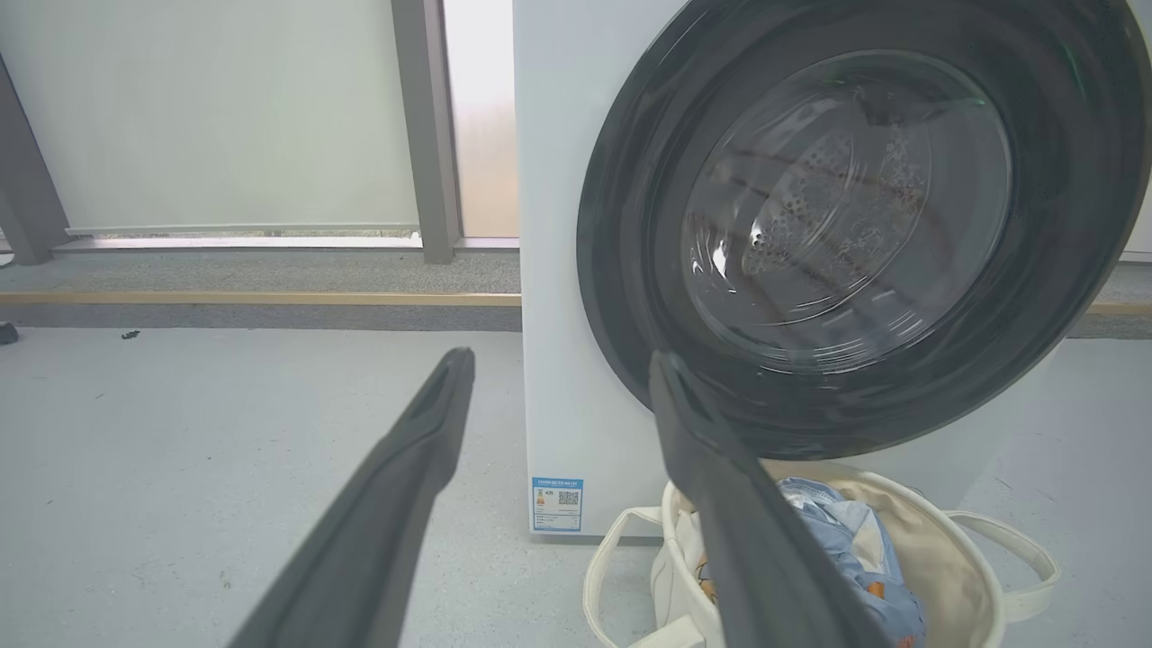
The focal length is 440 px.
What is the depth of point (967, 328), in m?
0.429
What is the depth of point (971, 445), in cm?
53.9
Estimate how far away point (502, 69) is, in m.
1.197
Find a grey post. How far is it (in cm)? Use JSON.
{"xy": [424, 126], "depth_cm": 120.7}
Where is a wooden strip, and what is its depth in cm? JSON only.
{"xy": [252, 298], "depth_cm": 120.7}
